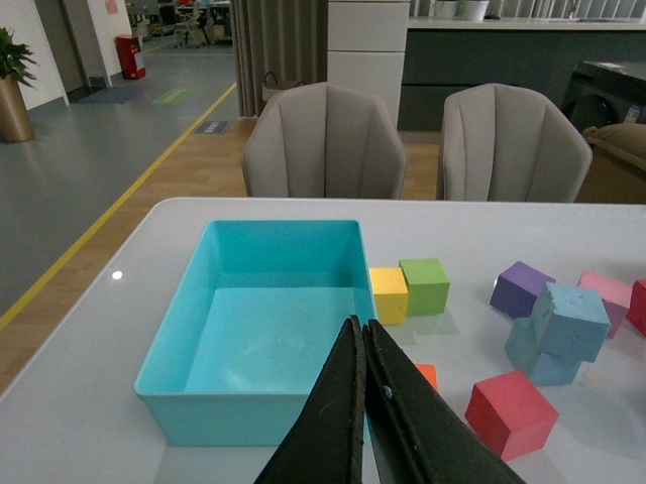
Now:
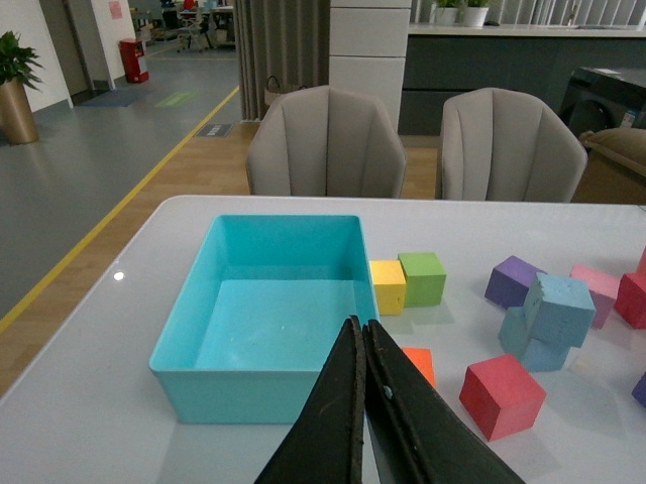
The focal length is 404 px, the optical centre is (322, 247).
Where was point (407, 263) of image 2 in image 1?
[409, 270]
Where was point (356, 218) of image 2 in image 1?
[355, 223]
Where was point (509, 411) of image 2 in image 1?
[519, 433]
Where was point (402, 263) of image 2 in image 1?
[403, 271]
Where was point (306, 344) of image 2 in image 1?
[303, 357]
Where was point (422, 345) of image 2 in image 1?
[425, 358]
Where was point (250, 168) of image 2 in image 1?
[247, 168]
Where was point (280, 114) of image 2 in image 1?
[276, 112]
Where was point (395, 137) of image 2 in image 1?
[394, 135]
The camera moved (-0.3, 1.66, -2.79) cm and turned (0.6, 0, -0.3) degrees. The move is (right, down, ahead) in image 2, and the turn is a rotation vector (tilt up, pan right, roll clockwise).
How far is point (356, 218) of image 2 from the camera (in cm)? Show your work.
In image 1: (355, 223)
Lens distortion: small
With the camera's turn undone = (355, 223) rotated by (-0.6, 0, 0.3) degrees = (355, 227)
Disparity in y = 227 − 218 = 9 px, too small to triangulate
Depth ≈ 64.8 cm
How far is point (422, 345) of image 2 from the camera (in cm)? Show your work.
In image 1: (425, 358)
Lens distortion: small
With the camera's turn undone = (425, 358) rotated by (-0.6, 0, 0.3) degrees = (425, 363)
Disparity in y = 363 − 345 = 18 px
Pixels from centre = 363 − 247 = 116 px
Depth = (focal length × move down − pixels from centre × move ahead) ÷ disparity = (404 × 1.66 − 116 × (-2.79)) ÷ 18 = (670.64 − (-323.64)) ÷ 18 = 994.28 ÷ 18 = 55.2 cm
